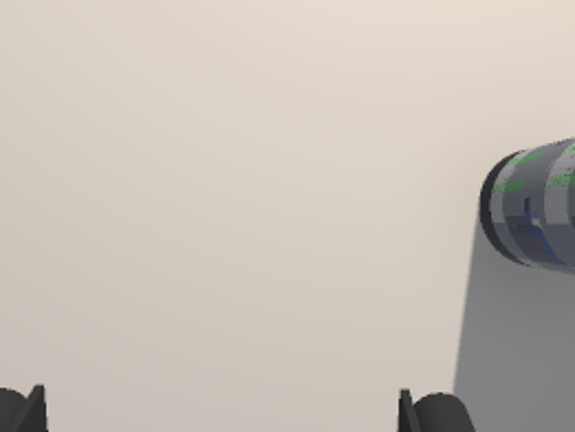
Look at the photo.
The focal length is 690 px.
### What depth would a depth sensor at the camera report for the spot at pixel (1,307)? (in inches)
11.3 inches

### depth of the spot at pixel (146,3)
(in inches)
11.5 inches

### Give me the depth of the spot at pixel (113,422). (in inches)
11.5 inches

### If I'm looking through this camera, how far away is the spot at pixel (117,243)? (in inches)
11.5 inches

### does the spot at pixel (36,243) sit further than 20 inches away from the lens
no

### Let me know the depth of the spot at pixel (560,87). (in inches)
11.9 inches

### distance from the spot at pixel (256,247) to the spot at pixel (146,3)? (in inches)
4.5 inches

